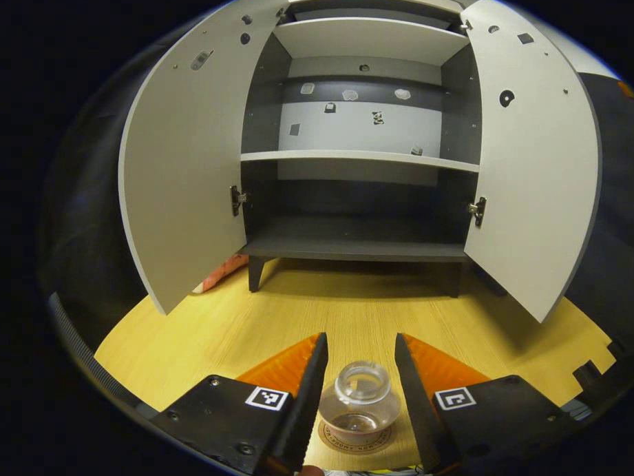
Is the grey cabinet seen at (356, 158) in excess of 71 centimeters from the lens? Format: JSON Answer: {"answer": false}
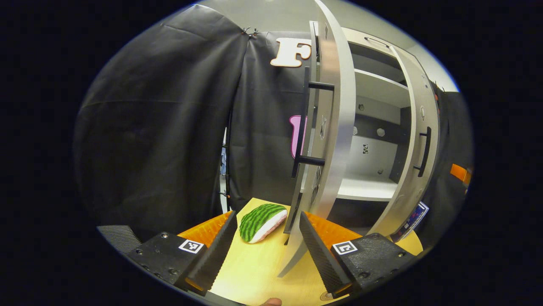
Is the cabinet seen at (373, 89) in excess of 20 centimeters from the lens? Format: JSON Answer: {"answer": true}
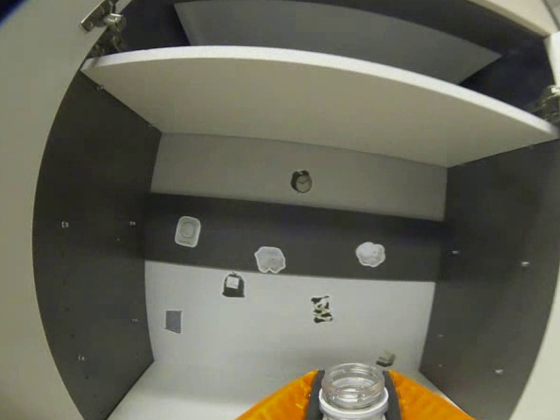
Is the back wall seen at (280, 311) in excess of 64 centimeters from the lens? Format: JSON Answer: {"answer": false}
